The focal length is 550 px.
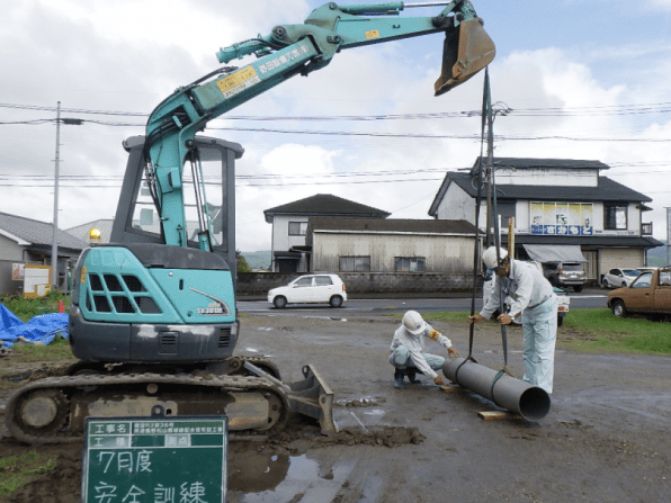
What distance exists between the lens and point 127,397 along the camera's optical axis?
207 inches

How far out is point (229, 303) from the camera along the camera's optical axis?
5.64m

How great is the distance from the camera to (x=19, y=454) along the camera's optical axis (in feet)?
16.0

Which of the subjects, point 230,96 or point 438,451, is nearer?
point 438,451

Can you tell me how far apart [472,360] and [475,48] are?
4.13m

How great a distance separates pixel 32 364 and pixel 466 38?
868 centimetres

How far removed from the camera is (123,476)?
2591mm

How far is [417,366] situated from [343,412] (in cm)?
163

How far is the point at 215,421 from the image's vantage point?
2712 mm

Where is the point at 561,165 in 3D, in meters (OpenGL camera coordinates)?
(17.38, 6.59, -42.48)

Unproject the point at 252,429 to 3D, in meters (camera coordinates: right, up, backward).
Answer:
(-0.82, -1.77, -5.48)

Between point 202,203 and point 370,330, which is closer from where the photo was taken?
point 202,203

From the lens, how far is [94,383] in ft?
16.5

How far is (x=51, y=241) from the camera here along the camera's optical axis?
35.7 meters

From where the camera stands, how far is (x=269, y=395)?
18.2ft

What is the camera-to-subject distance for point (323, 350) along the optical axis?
11.6m

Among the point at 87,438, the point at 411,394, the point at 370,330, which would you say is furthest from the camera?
the point at 370,330

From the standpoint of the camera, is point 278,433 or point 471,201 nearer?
point 278,433

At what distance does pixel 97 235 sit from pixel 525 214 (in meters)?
34.2

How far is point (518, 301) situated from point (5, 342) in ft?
32.9

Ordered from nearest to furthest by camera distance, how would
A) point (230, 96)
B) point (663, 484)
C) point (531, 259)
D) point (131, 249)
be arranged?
point (663, 484), point (131, 249), point (230, 96), point (531, 259)

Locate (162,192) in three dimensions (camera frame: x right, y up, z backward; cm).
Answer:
(-189, 64, -603)

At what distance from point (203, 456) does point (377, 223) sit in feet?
120
